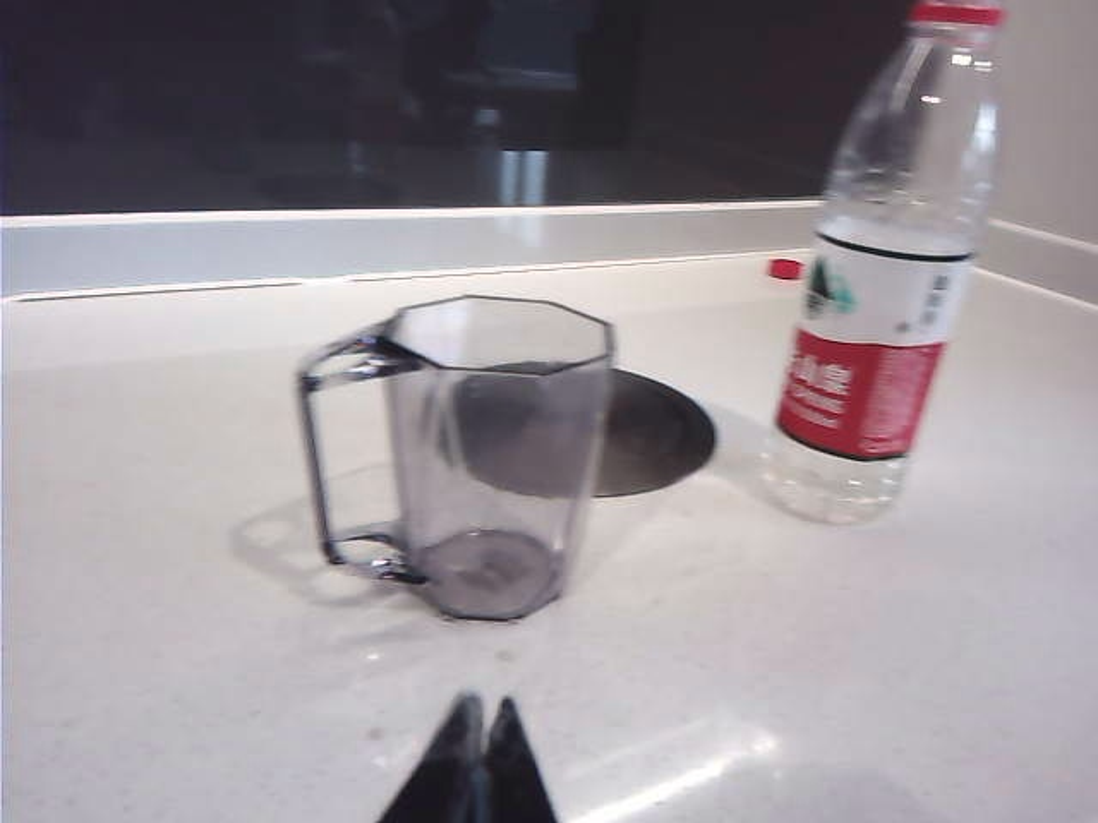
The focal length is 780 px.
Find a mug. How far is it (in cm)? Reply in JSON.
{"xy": [498, 381], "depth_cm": 24.0}
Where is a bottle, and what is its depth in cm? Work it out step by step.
Pixel: (910, 187)
Edges: (817, 237), (966, 276)
Size in the image = sqrt((966 - 817)^2 + (276 - 237)^2) = 154 px
Actual size ≈ 6.1 cm
Distance = focal length * actual size / size in the image = 780 * 6.1 / 154 = 30.9 cm
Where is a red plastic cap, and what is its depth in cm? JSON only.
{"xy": [786, 270], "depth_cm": 77.7}
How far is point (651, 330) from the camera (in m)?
0.601
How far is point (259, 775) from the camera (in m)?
0.222
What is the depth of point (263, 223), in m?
0.618
